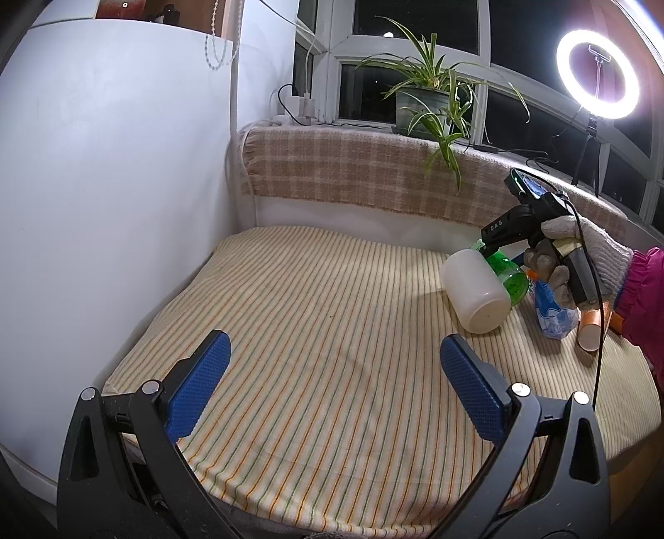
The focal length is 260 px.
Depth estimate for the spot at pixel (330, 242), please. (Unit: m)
0.491

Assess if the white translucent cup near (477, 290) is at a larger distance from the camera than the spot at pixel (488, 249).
No.

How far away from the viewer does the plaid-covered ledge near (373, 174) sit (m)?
0.442

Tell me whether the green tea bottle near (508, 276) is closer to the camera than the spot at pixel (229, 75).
Yes.

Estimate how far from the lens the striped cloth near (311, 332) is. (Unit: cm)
29.0

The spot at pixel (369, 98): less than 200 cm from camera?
Yes.

